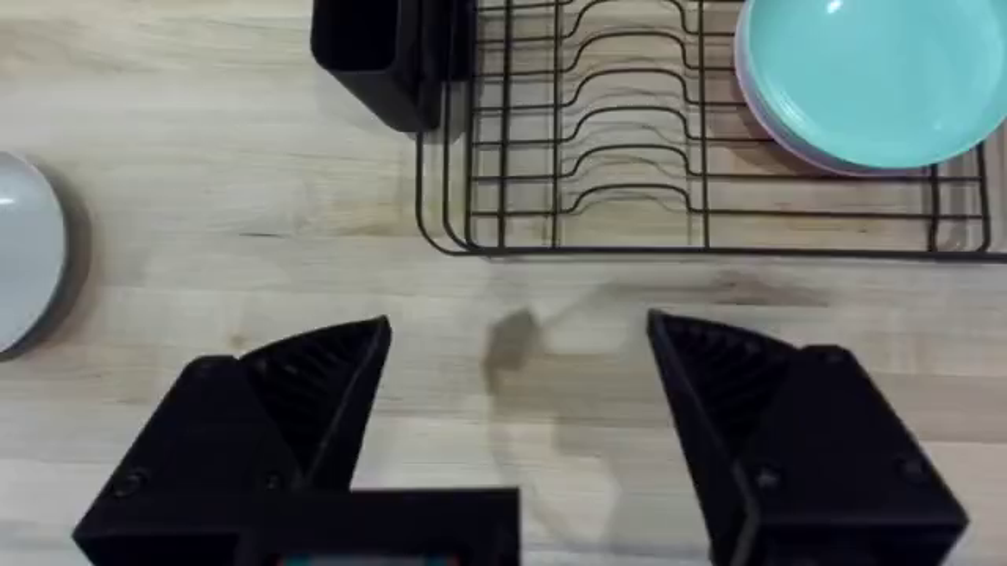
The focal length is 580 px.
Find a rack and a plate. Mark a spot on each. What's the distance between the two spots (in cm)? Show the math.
Rack: at (691, 142), depth ≈ 43.8 cm
Plate: at (24, 250), depth ≈ 47.0 cm
Offset across the image ≈ 54.1 cm
Depth offset = 47.0 - 43.8 = 3.2 cm
Total distance = √(offset across the image² + depth offset²) = √(54.1² + 3.2²) = 54.2 cm
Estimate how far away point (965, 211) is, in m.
0.414
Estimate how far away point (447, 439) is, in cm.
42.6
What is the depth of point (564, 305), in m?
0.431
